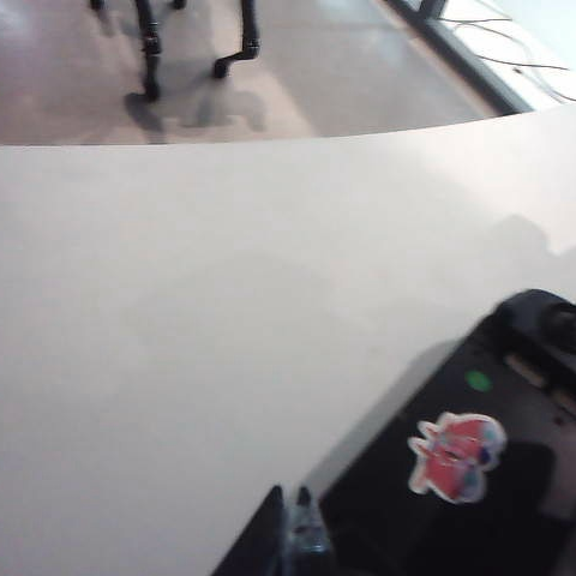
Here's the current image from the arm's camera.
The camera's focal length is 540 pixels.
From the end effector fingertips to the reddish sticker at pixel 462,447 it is 0.153 m.
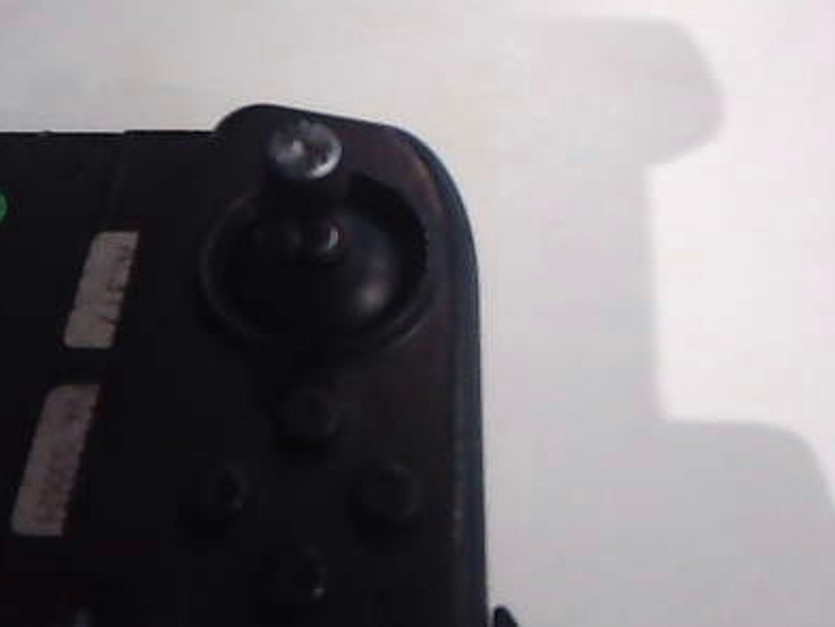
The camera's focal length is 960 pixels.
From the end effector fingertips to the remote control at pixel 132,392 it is 0.032 m.
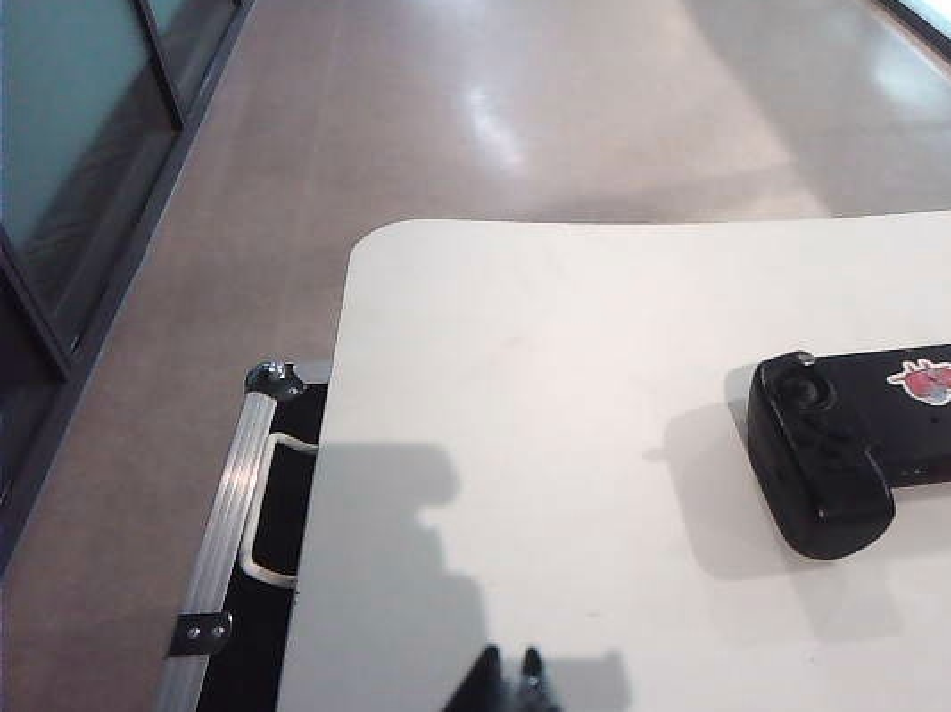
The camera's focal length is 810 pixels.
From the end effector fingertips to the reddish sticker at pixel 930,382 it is 0.379 m.
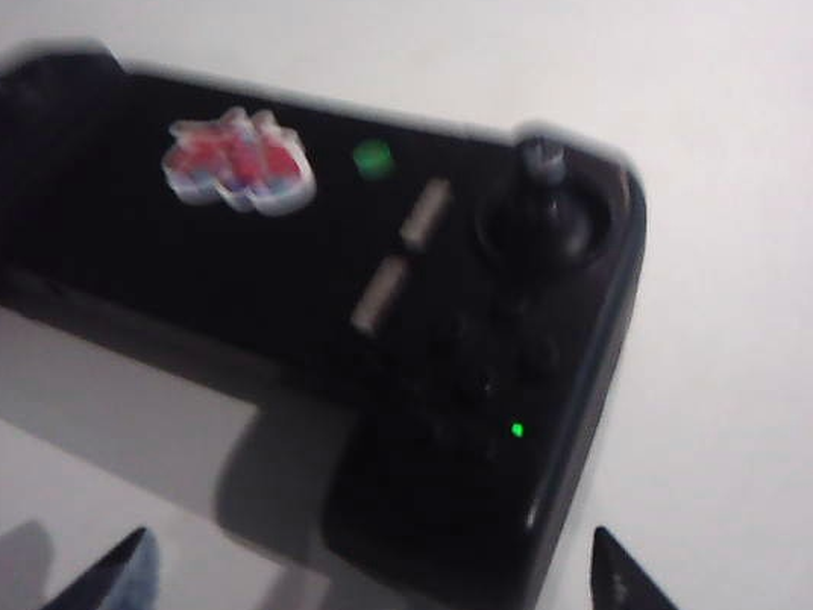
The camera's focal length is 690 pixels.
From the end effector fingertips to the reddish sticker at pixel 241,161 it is 0.121 m.
